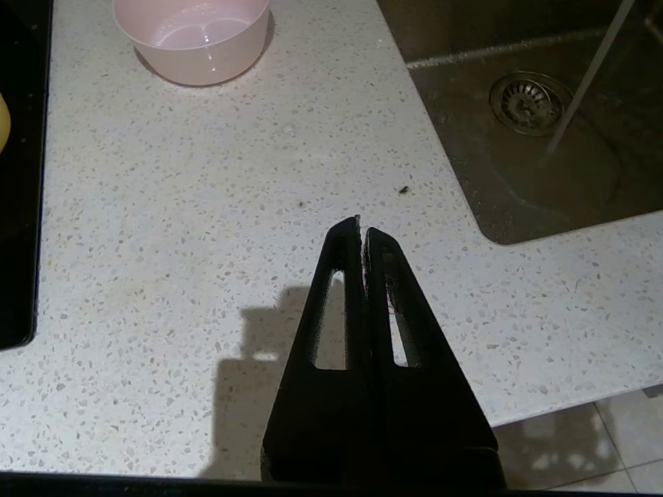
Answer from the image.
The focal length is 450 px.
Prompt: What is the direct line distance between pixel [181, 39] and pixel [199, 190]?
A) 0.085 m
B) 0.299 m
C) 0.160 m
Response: C) 0.160 m

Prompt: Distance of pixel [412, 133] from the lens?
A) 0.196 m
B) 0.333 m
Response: B) 0.333 m

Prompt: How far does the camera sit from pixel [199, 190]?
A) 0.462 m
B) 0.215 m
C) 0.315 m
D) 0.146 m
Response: C) 0.315 m

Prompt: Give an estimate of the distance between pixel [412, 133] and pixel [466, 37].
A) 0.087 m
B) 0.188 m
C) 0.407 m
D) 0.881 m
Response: C) 0.407 m

